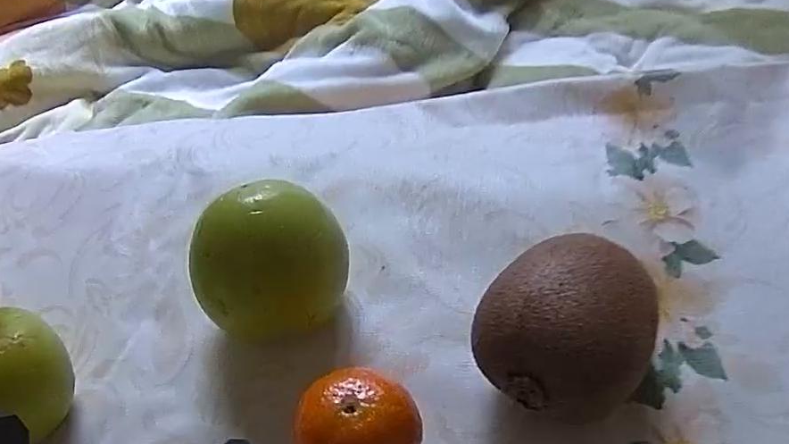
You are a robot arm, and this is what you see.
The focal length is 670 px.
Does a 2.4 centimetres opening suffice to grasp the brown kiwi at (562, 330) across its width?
no
